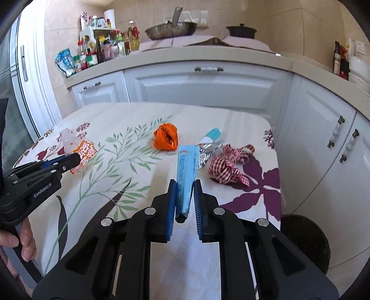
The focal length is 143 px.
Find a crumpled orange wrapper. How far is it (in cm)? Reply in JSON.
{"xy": [166, 137], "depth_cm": 22.9}
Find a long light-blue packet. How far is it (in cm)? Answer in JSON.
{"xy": [186, 166], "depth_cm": 13.2}
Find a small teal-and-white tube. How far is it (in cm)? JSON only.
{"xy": [211, 137], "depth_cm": 25.0}
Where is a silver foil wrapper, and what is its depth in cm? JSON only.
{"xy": [207, 151], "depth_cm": 21.3}
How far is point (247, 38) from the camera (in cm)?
55.0
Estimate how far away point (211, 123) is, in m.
0.311
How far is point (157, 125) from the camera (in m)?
0.317
